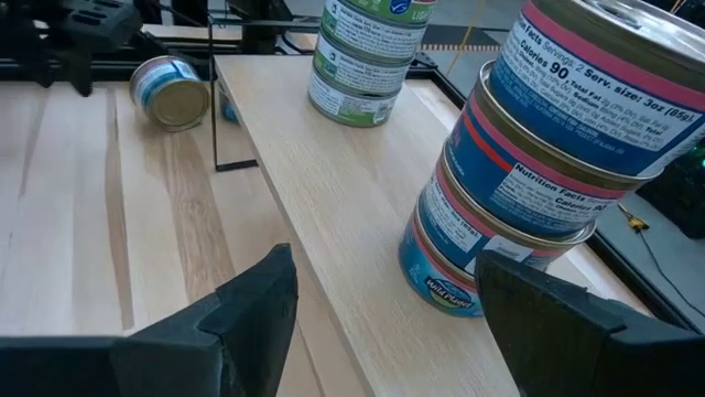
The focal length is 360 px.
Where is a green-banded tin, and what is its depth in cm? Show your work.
Position in the image: (366, 76)
Opposite edges: (315, 54), (401, 86)
Span in the image = sqrt((401 - 315)^2 + (86 - 54)^2) = 92 px
Real span ≈ 7.7 cm
Depth = focal length * real span / span in the image = 360 * 7.7 / 92 = 30.1 cm
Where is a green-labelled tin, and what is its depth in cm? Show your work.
Position in the image: (382, 42)
Opposite edges: (322, 20), (415, 48)
Span in the image = sqrt((415 - 322)^2 + (48 - 20)^2) = 97 px
Real span ≈ 7.6 cm
Depth = focal length * real span / span in the image = 360 * 7.6 / 97 = 28.2 cm
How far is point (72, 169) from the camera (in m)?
0.389
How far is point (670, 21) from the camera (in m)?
0.130
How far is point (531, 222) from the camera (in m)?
0.153
